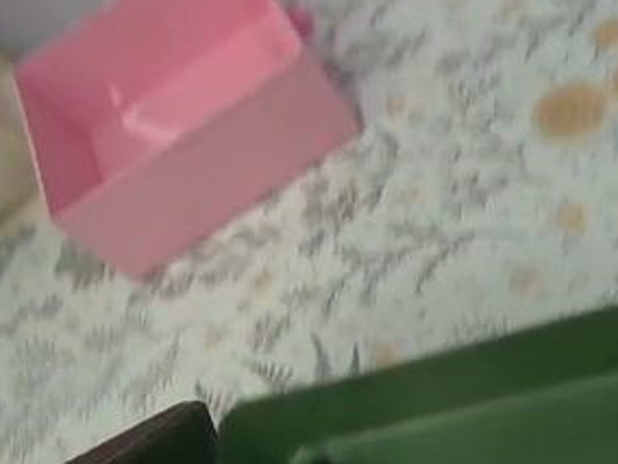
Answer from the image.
Estimate the camera's range to the spot at pixel (144, 221). Give it in inches.
Answer:
I'd estimate 19.8 inches.
Is the spot at pixel (388, 462) nearer the camera than the spot at pixel (381, 51) is?
Answer:
Yep.
Depth of the spot at pixel (122, 325) from the viewer, in inches?
Answer:
Close to 20.7 inches.
How far would I have to move to get from the spot at pixel (381, 51) to the spot at pixel (144, 221) in a straight line, in inches?
Answer:
About 7.0 inches.
Depth-wise, which is further back, the spot at pixel (264, 306) or the spot at pixel (421, 423)?
Answer:
The spot at pixel (264, 306), I'd say.
How far away from the viewer does the spot at pixel (351, 360) sit, in inches?
Answer:
Somewhere near 17.1 inches.
